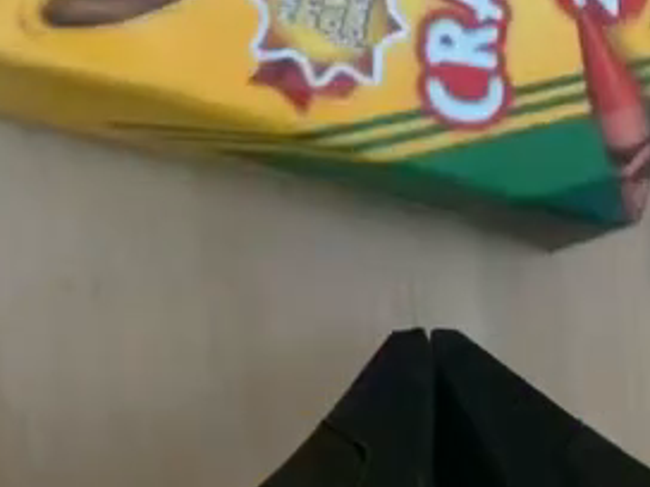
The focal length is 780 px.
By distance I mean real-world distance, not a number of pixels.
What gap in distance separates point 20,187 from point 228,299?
3.5 cm

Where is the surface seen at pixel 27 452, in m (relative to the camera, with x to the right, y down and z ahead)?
(-0.043, 0.030, 0.113)

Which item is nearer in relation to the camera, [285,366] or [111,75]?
[111,75]

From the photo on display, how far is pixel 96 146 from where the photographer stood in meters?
0.120

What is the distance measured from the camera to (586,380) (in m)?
0.133

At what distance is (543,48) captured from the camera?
0.358 ft

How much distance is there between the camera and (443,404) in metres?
0.085

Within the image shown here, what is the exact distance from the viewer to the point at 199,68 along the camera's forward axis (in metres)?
0.098

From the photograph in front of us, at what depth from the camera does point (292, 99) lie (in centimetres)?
10.0

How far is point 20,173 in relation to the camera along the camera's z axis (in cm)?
11.6

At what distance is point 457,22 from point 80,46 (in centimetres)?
5.0

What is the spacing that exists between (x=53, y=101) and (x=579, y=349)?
93mm

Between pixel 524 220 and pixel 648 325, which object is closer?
pixel 524 220

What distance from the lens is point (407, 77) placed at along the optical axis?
104mm

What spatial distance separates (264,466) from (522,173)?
5.9 cm

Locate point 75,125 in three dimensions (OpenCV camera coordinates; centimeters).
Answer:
(-3.6, -1.7, 11.2)

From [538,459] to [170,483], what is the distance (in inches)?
2.65

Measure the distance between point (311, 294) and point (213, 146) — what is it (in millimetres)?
29

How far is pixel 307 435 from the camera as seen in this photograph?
0.401 feet

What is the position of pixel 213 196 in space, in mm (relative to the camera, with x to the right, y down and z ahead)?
(-17, -7, 123)

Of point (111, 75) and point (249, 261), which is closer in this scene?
point (111, 75)
